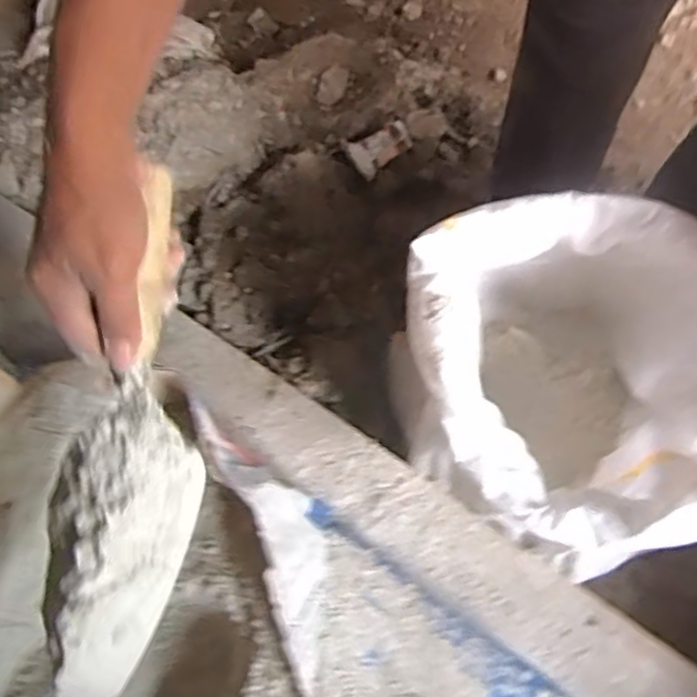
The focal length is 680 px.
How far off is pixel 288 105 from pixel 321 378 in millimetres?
400

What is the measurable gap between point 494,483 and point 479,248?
0.604 ft

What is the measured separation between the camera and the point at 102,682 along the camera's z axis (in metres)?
0.36

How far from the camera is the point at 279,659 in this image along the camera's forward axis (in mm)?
494

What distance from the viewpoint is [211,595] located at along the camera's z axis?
0.53 m

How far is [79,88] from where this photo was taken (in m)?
0.35

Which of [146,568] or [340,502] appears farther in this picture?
[340,502]

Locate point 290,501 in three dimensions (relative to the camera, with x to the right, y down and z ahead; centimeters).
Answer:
(-4.5, 11.9, 53.5)

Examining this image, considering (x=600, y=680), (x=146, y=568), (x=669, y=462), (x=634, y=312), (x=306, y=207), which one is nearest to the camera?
(x=146, y=568)

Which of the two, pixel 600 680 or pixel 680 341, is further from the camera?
pixel 600 680

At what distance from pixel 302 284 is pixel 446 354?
1.275ft

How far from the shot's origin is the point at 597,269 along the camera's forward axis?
0.68 metres

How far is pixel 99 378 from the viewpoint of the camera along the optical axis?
20.90 inches

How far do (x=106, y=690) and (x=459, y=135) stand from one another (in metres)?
0.85

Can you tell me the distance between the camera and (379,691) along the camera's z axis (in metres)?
0.51

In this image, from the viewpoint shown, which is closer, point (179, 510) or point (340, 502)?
point (179, 510)

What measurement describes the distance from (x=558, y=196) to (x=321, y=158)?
426 mm

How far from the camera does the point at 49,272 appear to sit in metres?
0.37

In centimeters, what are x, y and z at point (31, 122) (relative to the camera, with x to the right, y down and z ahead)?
(-44.4, -31.7, 94.7)

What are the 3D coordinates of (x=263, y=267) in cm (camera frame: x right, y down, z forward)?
(-10.8, -10.4, 86.6)

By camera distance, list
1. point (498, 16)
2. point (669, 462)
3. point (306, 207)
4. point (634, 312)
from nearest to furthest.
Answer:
1. point (669, 462)
2. point (634, 312)
3. point (306, 207)
4. point (498, 16)

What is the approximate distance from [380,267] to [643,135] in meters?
0.46

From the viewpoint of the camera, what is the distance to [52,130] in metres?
0.36
